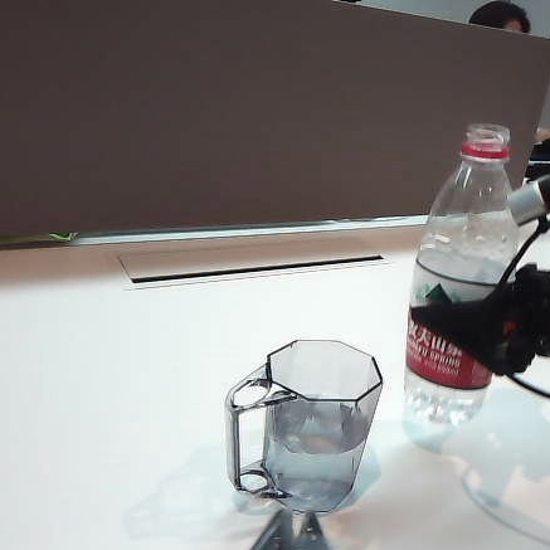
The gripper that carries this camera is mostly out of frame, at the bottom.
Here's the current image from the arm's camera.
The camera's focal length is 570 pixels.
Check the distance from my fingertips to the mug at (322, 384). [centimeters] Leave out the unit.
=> 32.8
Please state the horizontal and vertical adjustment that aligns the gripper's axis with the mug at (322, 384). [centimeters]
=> left: 1.5 / down: 17.8
